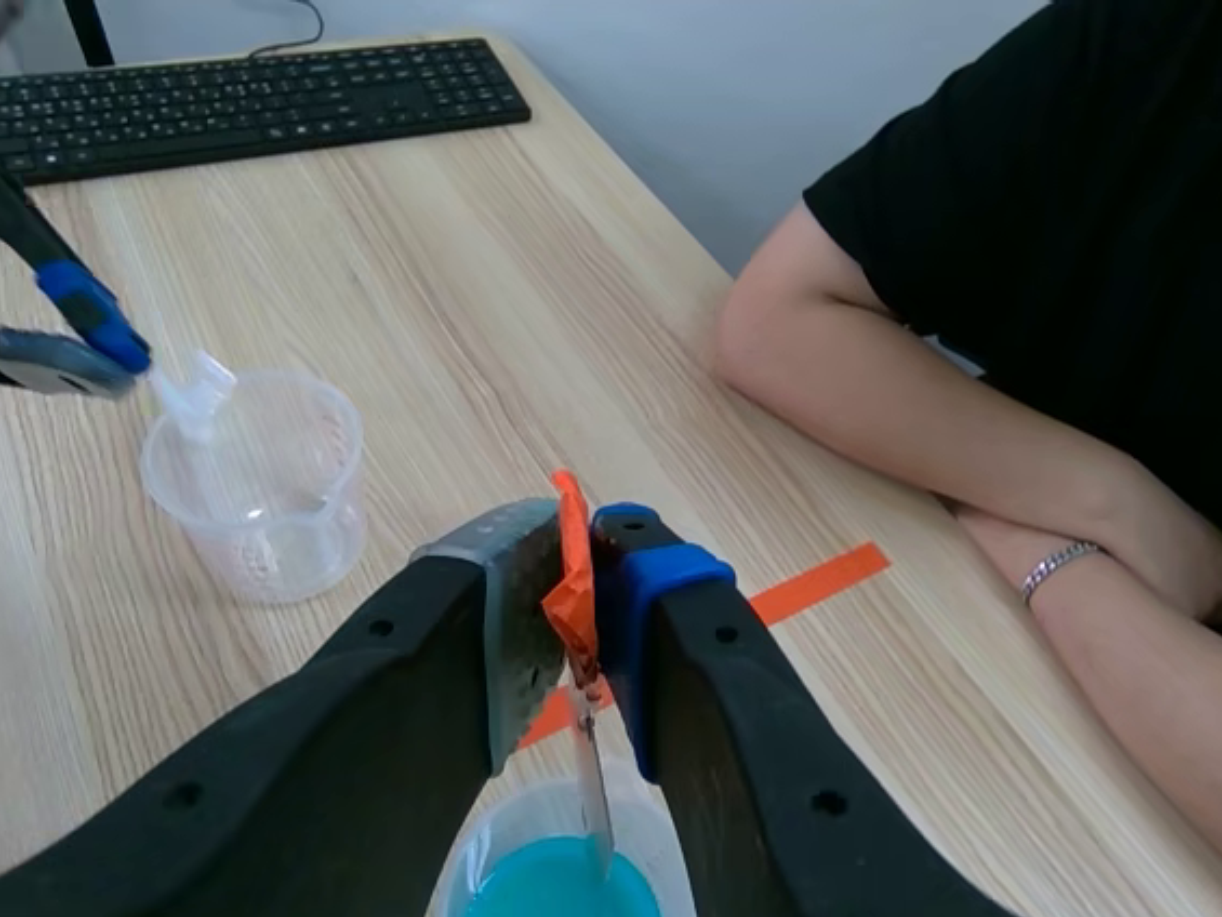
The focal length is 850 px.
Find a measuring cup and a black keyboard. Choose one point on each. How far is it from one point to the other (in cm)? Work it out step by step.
Measuring cup: pixel (254, 476), depth ≈ 44.2 cm
Black keyboard: pixel (154, 117), depth ≈ 62.8 cm
Gap across the image ≈ 32.5 cm
Depth gap = 62.8 - 44.2 = 18.6 cm
Distance = sqrt(gap across the image^2 + depth gap^2) = sqrt(32.5^2 + 18.6^2) = 37.4 cm
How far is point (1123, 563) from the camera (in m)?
0.485
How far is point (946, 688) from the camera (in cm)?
46.2
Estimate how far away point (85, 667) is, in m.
0.394
